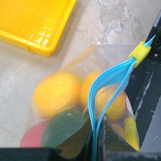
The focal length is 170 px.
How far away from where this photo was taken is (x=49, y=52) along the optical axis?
0.450m

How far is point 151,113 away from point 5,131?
374mm

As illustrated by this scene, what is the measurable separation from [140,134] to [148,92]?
0.127 meters

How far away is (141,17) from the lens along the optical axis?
58.7cm

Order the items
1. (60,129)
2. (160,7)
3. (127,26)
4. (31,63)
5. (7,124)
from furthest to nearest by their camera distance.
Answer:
(160,7) → (127,26) → (31,63) → (7,124) → (60,129)

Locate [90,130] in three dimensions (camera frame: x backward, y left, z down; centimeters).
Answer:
(-10.1, -0.6, 3.0)

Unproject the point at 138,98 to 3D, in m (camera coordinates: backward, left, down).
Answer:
(-0.477, -0.169, 0.051)

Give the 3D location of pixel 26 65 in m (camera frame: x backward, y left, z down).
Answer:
(-0.471, 0.136, -0.037)

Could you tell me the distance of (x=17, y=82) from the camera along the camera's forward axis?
0.453m

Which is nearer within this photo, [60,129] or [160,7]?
[60,129]

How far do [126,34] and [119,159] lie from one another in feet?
1.860

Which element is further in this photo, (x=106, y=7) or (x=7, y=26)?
(x=106, y=7)

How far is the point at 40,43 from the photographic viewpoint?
19.51 inches

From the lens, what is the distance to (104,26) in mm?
550

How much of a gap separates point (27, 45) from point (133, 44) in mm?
320

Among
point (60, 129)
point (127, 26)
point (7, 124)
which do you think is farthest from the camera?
point (127, 26)

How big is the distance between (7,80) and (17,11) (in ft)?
0.675

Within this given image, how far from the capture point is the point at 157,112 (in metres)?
0.468

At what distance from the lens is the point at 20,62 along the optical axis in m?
0.471

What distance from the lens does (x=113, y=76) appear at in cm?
11.7

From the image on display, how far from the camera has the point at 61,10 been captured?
541 mm

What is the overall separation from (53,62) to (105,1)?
291mm

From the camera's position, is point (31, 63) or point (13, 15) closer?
point (31, 63)
